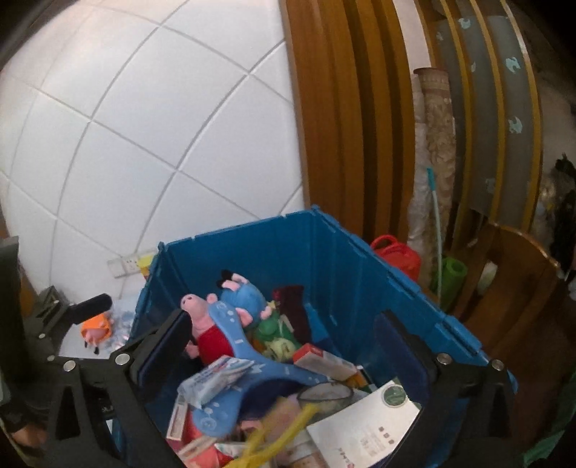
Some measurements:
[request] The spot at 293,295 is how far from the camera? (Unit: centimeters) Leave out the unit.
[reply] 49.3
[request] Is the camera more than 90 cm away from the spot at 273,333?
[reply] No
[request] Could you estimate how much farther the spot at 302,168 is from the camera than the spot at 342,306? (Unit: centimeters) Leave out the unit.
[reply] 29.1
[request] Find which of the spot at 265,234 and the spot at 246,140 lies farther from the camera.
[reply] spot at 246,140
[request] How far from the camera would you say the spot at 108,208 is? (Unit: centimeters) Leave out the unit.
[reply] 62.9
